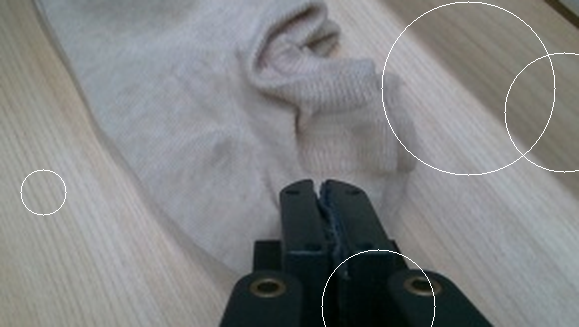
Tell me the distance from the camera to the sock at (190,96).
~5.6in

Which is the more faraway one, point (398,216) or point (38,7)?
point (38,7)

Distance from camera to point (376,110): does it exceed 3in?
yes

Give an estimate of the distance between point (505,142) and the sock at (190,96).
~4.0in

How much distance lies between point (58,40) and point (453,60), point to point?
~5.7in

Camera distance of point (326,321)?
~2.8in

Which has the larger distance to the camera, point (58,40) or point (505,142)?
point (58,40)

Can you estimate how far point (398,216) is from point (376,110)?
~1.3in

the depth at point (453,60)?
~5.9in

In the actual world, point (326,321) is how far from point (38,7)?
~6.8in

